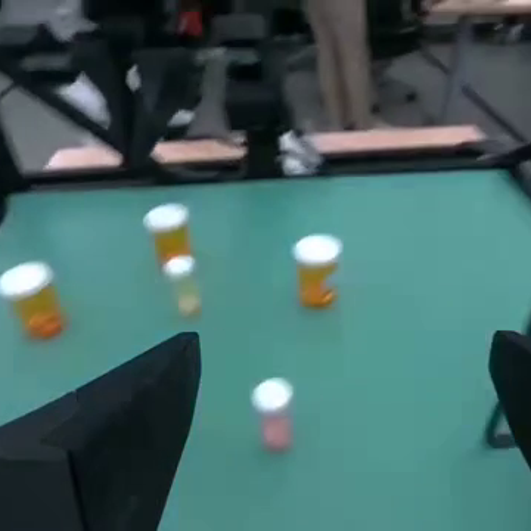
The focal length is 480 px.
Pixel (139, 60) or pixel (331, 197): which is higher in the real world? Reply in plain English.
The one that's higher is pixel (139, 60).
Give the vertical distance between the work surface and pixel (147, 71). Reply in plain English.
Relative to the work surface, the height of pixel (147, 71) is 249mm.
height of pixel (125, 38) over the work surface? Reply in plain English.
Measured up from the work surface, pixel (125, 38) is at 266mm.
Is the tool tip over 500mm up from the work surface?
no
